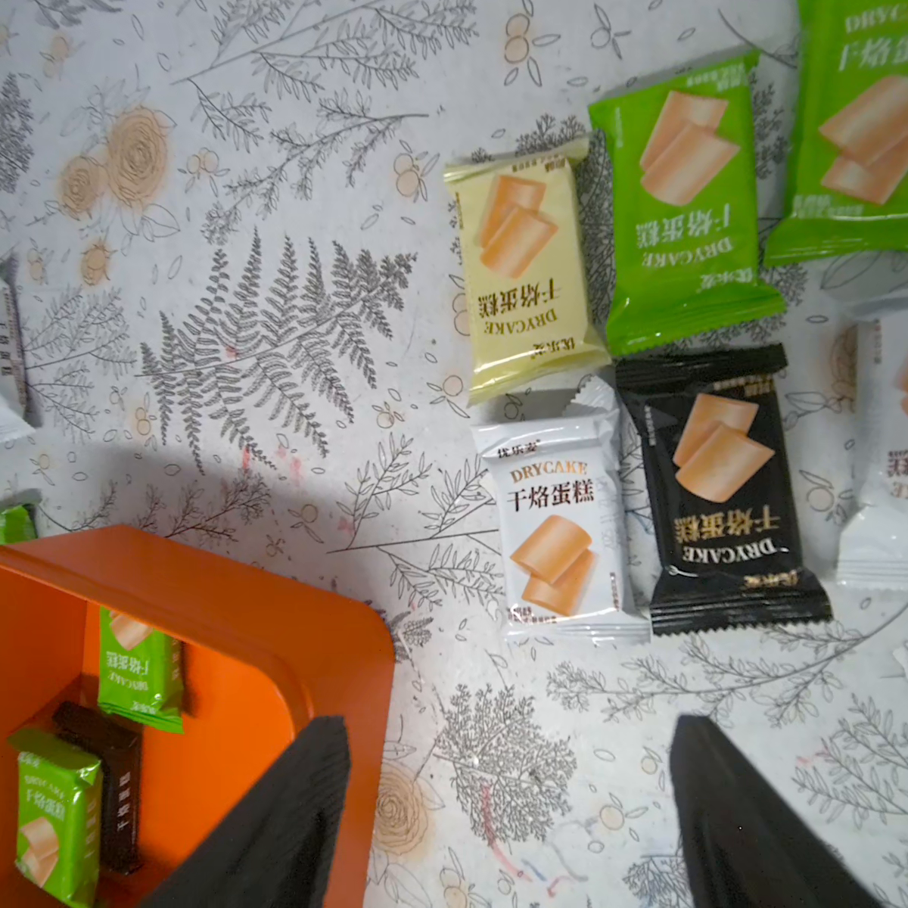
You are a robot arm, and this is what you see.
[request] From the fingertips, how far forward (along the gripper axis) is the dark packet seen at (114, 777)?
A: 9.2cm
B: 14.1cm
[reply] A
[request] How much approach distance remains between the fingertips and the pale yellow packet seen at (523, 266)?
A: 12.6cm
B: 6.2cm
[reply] A
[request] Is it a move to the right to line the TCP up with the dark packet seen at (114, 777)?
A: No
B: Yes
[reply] A
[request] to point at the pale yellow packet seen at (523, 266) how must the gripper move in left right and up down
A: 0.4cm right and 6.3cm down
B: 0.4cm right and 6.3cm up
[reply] B
